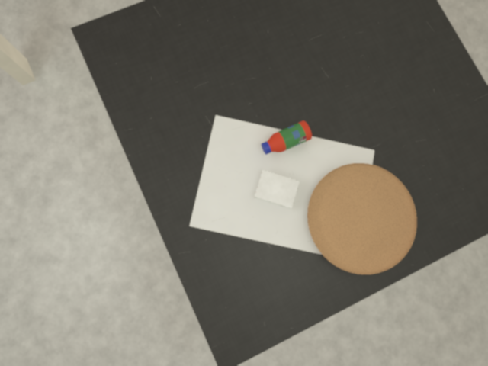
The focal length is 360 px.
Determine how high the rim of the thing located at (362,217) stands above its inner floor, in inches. 0.6
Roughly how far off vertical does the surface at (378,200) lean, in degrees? 90
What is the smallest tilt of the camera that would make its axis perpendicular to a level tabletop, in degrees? 10
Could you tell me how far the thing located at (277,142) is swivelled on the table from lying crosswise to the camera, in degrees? 25
